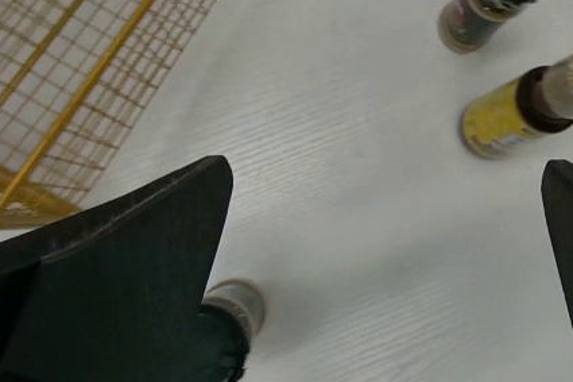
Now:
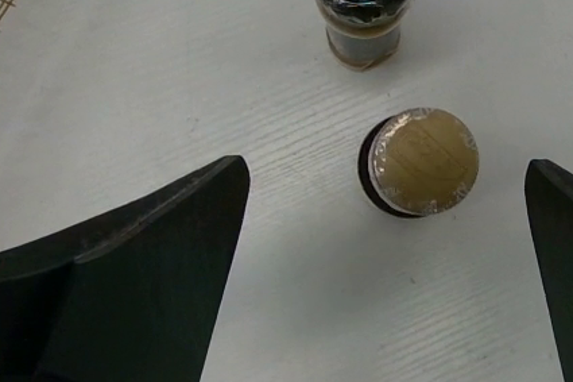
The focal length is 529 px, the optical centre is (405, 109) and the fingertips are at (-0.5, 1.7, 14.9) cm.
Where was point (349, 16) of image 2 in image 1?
[507, 1]
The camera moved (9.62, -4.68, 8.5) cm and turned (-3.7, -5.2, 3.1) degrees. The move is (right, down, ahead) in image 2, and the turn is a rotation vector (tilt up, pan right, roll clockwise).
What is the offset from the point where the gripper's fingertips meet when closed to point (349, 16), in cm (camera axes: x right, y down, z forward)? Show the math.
In image 1: (507, 1)
Lens distortion: small
Corrected for the turn = (507, 1) rotated by (3.7, 5.2, -3.1) degrees = (553, -45)
Disparity in x = 553 − 349 = 204 px
Pixels from centre = 553 − 405 = 148 px
Depth = (focal length × move right − pixels from centre × move ahead) / disparity = (529 × 9.62 − 148 × 8.5) / 204 = (5088.98 − 1258) / 204 = 3830.98 / 204 = 18.8 cm
Right of the camera = (x − centre x) × depth / focal length = (349 − 405) × 18.8 / 529 = -2.0 cm
Down from the camera = (y − centre y) × depth / focal length = (16 − 109) × 18.8 / 529 = -3.3 cm
From the fingertips = (right, down, depth) − fingertips = (-2.0, -3.3, 18.8) − (-0.5, 1.7, 14.9) = (-1.5, -5.0, 3.9) cm
Would closing now pinch that exact spot? no
